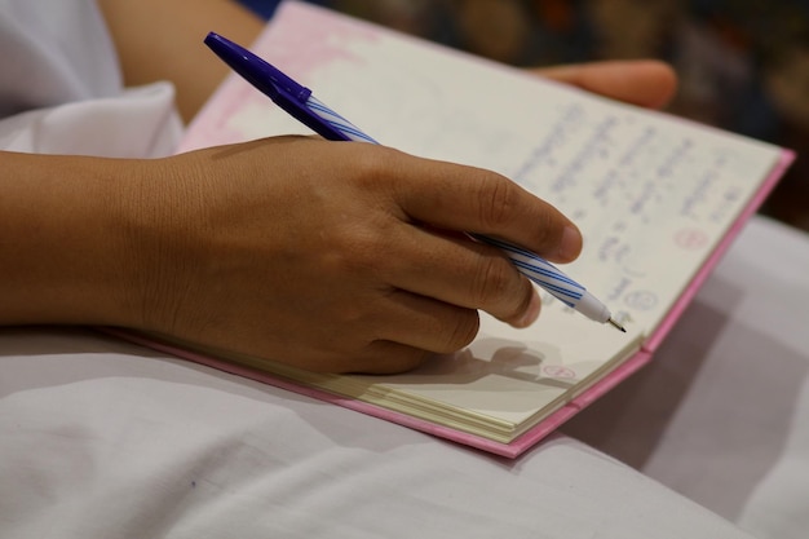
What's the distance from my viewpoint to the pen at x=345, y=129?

15.9 in.

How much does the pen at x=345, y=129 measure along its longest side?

5.5 in.

